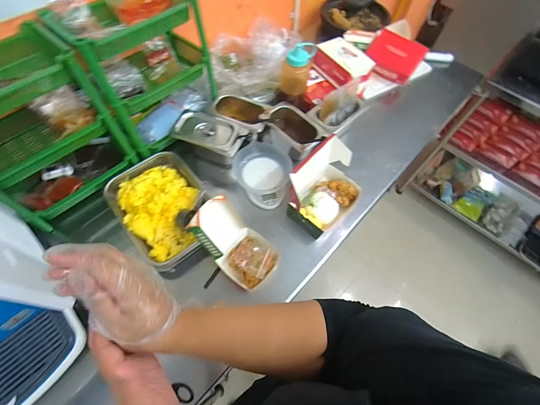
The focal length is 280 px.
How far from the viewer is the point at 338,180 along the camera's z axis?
0.755 meters

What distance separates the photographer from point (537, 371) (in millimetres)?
1442

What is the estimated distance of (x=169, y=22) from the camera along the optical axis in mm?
650

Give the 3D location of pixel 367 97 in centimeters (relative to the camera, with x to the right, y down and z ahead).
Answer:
(35.8, -38.7, 101.6)

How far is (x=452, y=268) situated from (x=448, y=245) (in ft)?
0.508

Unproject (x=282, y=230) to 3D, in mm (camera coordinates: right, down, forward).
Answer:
(35, 76, 745)

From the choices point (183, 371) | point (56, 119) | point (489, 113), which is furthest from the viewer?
point (489, 113)

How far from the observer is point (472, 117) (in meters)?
1.214

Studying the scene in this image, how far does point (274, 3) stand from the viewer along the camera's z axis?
1092 mm

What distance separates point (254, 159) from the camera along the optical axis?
78.4 cm

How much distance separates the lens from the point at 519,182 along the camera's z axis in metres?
1.366

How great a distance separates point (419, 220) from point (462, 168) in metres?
0.395

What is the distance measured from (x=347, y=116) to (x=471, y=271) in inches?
55.84

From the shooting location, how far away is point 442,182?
1.559 meters

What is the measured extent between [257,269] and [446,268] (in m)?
1.611

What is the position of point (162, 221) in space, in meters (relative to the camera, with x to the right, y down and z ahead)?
(-0.263, 0.046, 0.676)

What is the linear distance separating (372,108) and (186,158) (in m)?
0.677

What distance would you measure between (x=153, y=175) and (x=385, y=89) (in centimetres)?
84.3

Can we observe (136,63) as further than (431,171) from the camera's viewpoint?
No

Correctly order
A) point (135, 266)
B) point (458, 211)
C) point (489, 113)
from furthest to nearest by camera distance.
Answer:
1. point (458, 211)
2. point (489, 113)
3. point (135, 266)

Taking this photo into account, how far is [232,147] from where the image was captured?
0.740 m

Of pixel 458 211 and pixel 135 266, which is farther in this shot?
pixel 458 211
